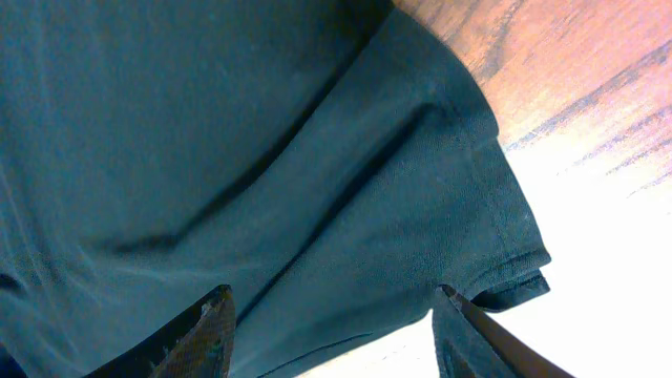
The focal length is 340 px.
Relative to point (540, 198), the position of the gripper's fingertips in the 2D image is lower.
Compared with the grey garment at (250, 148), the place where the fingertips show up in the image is lower.
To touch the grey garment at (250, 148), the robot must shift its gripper 5.3 centimetres to the left, 0.4 centimetres up and 13.4 centimetres forward.
